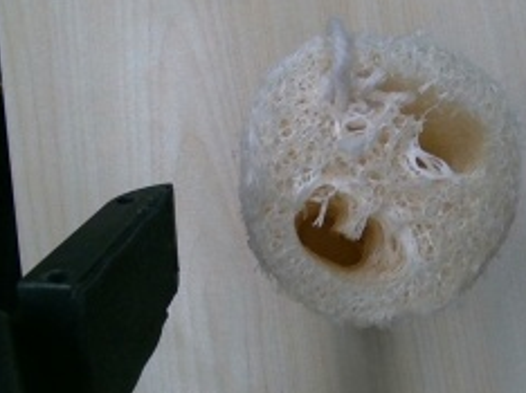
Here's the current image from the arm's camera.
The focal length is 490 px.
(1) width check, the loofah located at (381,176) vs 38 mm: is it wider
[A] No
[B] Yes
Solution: [B] Yes
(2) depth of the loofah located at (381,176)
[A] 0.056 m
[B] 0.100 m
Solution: [B] 0.100 m
